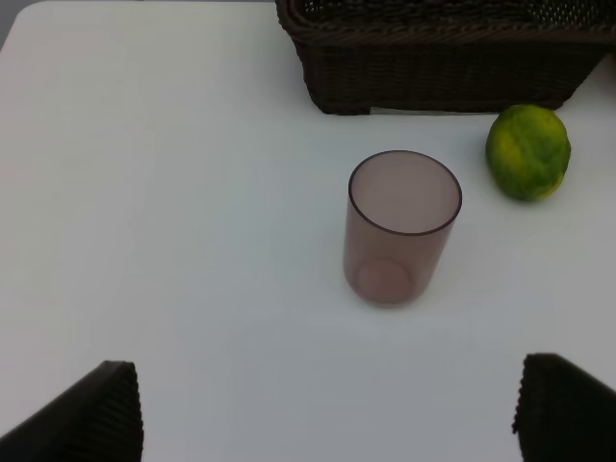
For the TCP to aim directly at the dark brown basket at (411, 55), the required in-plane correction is 7.7cm right and 2.4cm up.
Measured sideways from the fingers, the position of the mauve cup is 5.7cm right.
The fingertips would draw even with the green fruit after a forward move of 31.9cm.
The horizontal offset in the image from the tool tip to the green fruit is 15.6cm right.
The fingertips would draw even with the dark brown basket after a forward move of 37.8cm.
